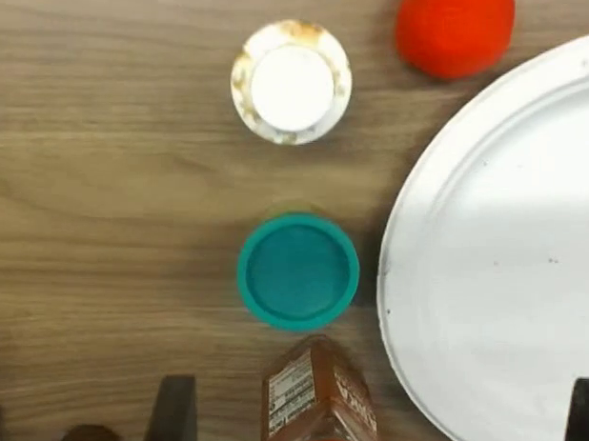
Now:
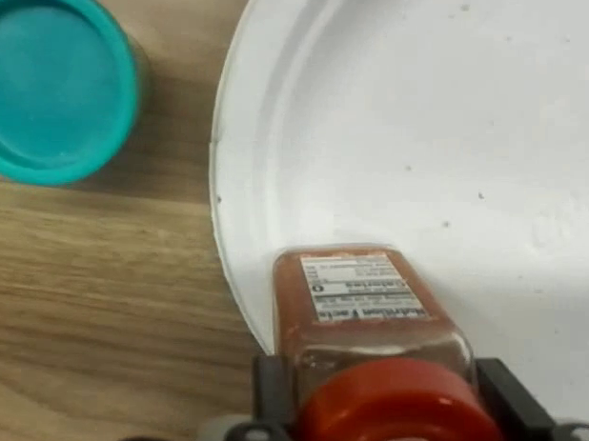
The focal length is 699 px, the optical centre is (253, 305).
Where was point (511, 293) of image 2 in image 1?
[582, 340]
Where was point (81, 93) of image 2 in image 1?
[323, 274]
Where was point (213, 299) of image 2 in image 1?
[378, 366]
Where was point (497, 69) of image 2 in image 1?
[564, 202]
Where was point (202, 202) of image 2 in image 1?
[369, 305]
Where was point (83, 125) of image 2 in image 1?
[324, 292]
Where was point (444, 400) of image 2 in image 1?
moved
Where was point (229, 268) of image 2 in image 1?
[396, 350]
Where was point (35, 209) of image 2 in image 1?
[254, 322]
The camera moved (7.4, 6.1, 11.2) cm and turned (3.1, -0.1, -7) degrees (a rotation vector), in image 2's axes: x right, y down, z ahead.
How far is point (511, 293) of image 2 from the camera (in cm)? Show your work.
In image 1: (582, 340)
Lens distortion: small
With the camera's turn undone = (582, 340) rotated by (-3.1, 0.1, 7) degrees = (576, 418)
Disparity in y = 418 − 293 = 125 px
Pixels from centre = 418 − 305 = 113 px
Depth = (focal length × move down − pixels from centre × move ahead) ÷ disparity = (699 × 6.1 − 113 × 11.2) ÷ 125 = (4263.9 − 1265.6) ÷ 125 = 2998.3 ÷ 125 = 24.0 cm
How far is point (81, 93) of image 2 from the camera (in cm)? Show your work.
In image 1: (323, 274)
Lens distortion: small
With the camera's turn undone = (323, 274) rotated by (-3.1, 0.1, 7) degrees = (325, 321)
Disparity in x = 325 − 81 = 244 px
Pixels from centre = 325 − 253 = 72 px
Depth = (focal length × move right − pixels from centre × move ahead) ÷ disparity = (699 × 7.4 − 72 × 11.2) ÷ 244 = (5172.6 − 806.4) ÷ 244 = 4366.2 ÷ 244 = 17.9 cm
